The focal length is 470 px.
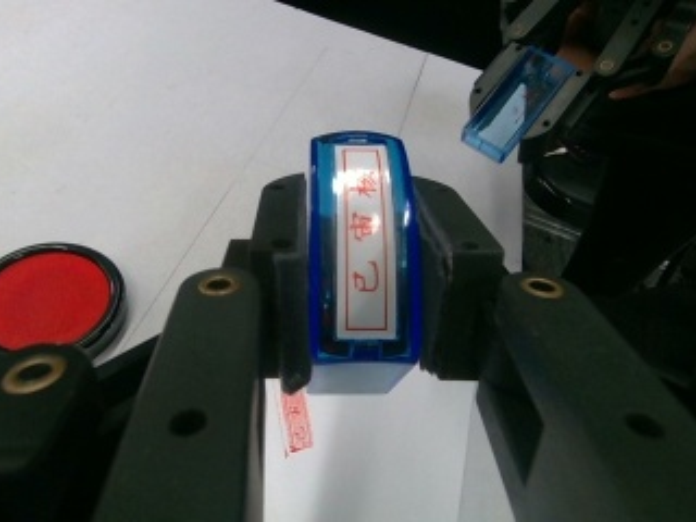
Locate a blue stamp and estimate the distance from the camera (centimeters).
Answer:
(362, 262), 9.9 centimeters

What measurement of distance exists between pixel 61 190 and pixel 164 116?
0.095 meters

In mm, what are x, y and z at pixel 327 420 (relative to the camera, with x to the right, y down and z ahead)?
(-10, 76, 224)

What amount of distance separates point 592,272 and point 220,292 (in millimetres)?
434

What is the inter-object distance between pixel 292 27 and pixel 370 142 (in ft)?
1.327

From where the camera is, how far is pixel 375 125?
1.268 ft

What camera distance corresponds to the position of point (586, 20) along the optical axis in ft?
0.807

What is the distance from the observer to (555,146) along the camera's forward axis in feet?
0.707

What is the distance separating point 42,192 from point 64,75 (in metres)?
0.123

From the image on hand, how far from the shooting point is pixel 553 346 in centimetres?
6.7

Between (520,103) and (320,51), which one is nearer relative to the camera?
(520,103)

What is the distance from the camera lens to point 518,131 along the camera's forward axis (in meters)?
0.210

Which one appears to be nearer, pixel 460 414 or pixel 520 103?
pixel 520 103

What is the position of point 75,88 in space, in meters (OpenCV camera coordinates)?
(-0.197, -0.125, 0.328)

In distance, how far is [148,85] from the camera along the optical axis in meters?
0.349

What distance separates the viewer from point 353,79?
0.422 metres

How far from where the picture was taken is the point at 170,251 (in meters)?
0.262

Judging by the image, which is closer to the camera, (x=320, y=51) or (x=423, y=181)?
(x=423, y=181)
